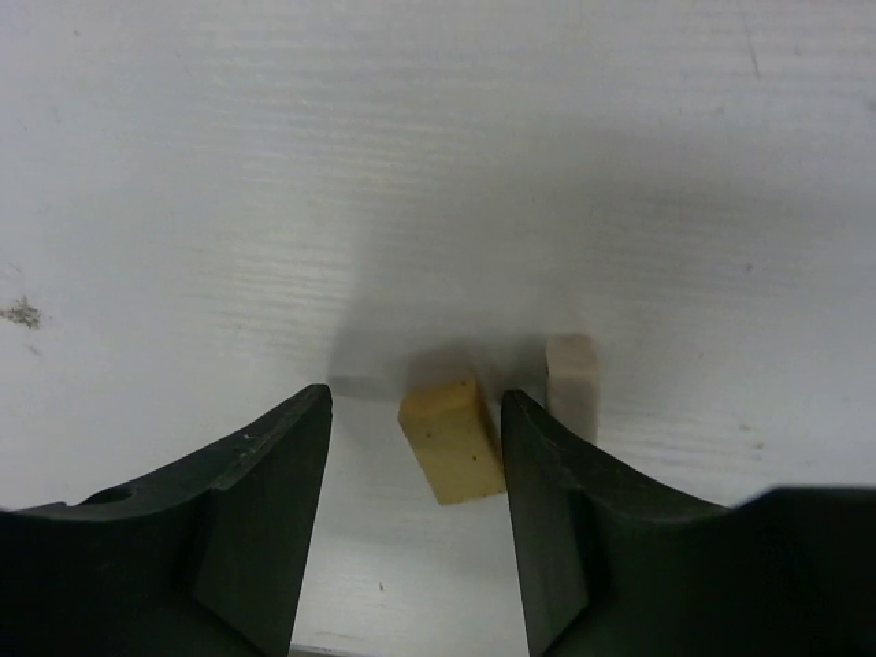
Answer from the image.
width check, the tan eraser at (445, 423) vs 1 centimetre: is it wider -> Yes.
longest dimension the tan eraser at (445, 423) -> Roughly 3.3 centimetres.
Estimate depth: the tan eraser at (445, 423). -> Roughly 13.6 centimetres.
